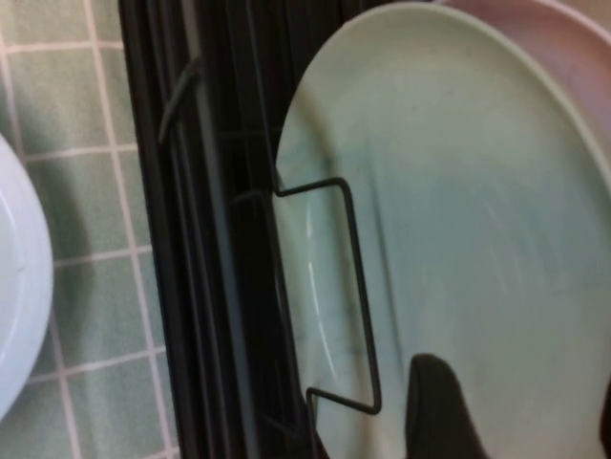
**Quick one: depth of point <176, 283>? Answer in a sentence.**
The distance from the camera to point <176, 283> is 25.5 centimetres.

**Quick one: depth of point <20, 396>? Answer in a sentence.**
The distance from the camera to point <20, 396> is 25.0 centimetres.

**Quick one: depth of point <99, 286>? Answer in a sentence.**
The distance from the camera to point <99, 286> is 26.5 centimetres.

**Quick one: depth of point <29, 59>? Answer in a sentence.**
The distance from the camera to point <29, 59> is 25.9 centimetres.

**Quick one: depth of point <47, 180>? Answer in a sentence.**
The distance from the camera to point <47, 180> is 25.9 centimetres.

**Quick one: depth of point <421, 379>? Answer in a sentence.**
The distance from the camera to point <421, 379> is 10.0 centimetres.

